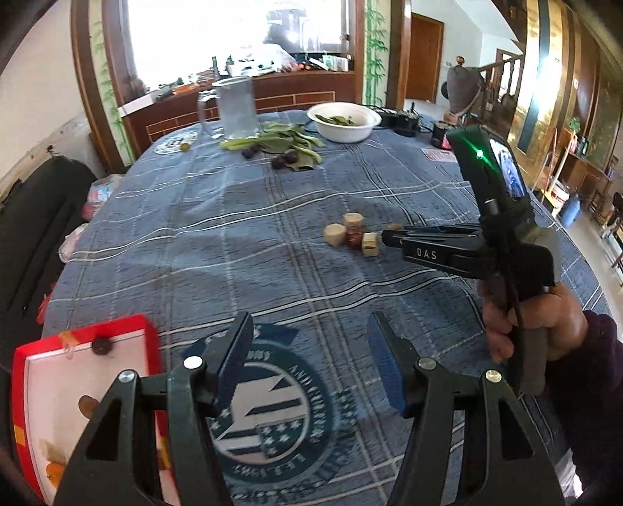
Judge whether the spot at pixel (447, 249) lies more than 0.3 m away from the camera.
no
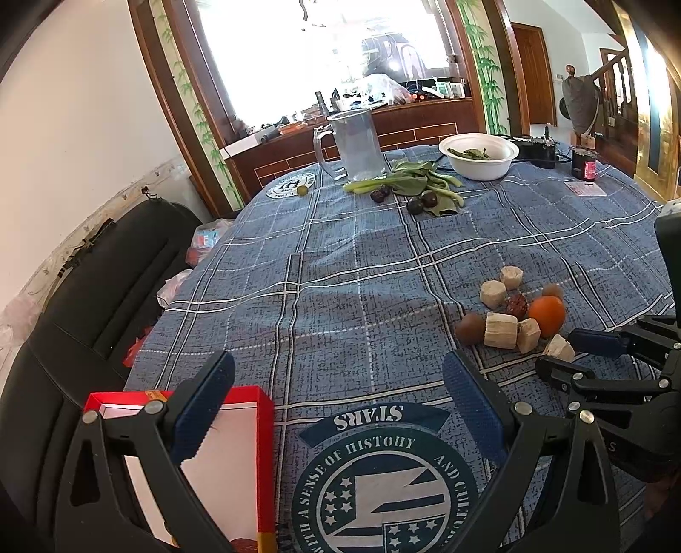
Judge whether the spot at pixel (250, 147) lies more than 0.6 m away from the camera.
yes
